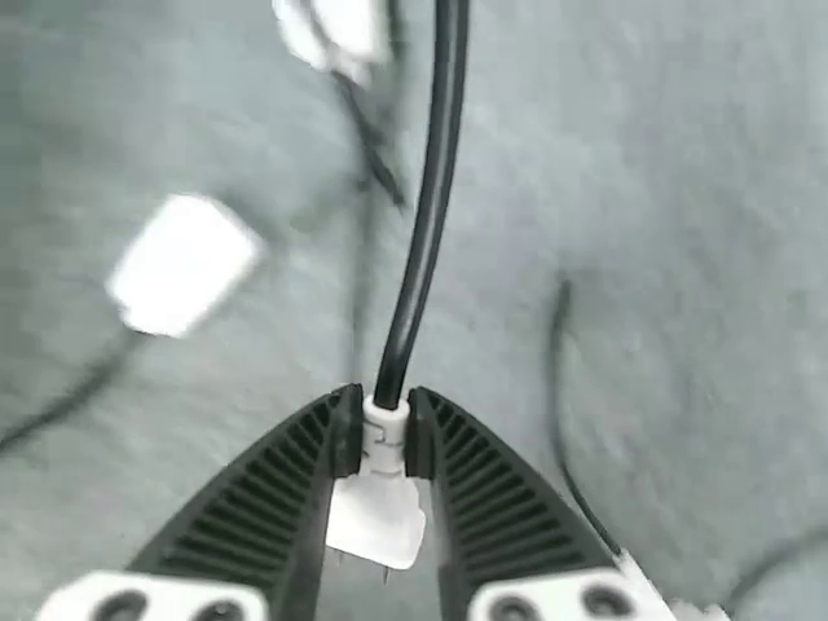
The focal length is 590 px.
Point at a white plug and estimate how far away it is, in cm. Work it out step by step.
Pixel: (194, 251)
Endpoints: (125, 323), (230, 211)
Apparent size = √((230 - 125)² + (323 - 211)²) = 154 px
True size ≈ 6.2 cm
Distance = focal length × true size / apparent size = 590 × 6.2 / 154 = 23.8 cm
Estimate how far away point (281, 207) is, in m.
0.240
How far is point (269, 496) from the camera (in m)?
0.094
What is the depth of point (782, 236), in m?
0.263
